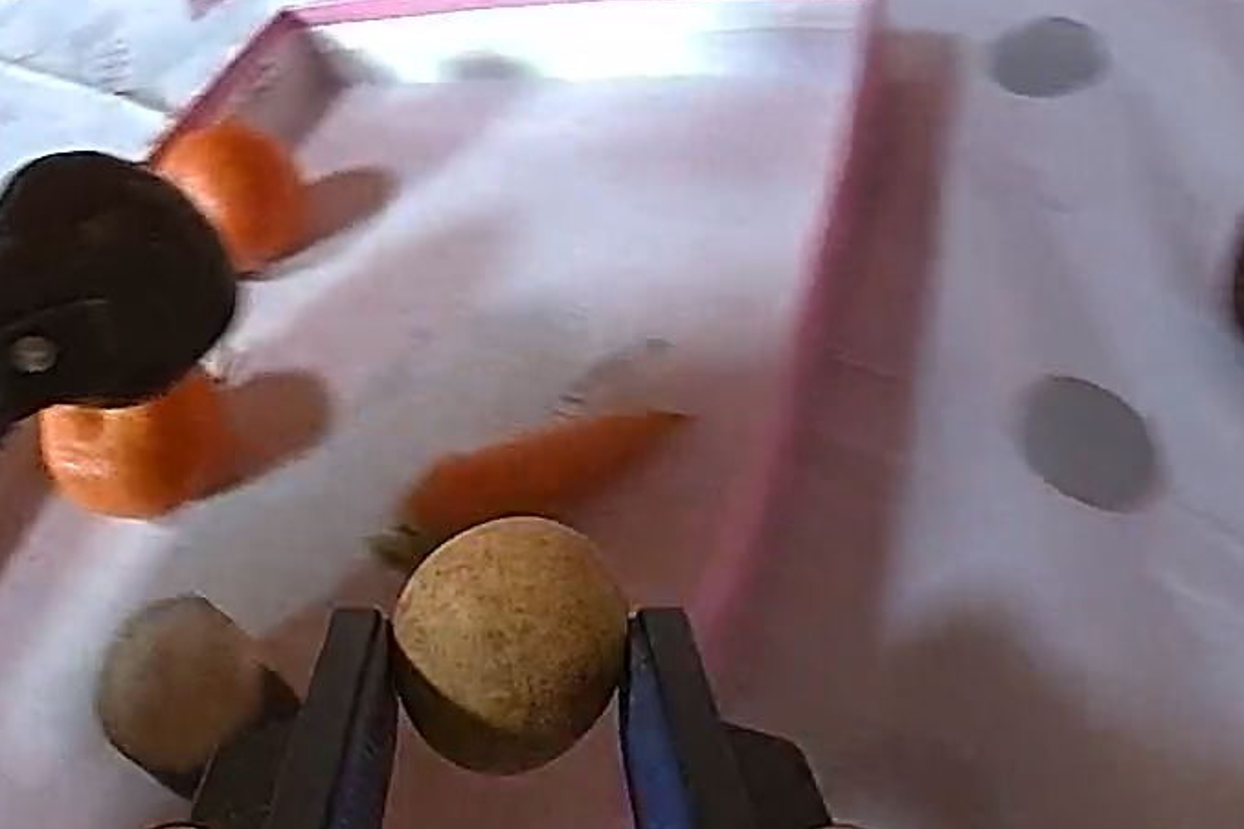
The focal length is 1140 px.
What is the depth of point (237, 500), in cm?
24.1
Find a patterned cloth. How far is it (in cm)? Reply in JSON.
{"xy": [1116, 616], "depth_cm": 16.6}
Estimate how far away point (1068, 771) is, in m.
0.152
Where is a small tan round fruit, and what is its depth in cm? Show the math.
Location: (513, 616)
Opposite edges: (450, 539), (569, 746)
Span in the image = sqrt((569 - 450)^2 + (746 - 539)^2) = 239 px
Real span: about 2.5 cm
Distance = focal length * real span / span in the image = 1140 * 2.5 / 239 = 11.9 cm
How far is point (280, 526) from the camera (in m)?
0.233
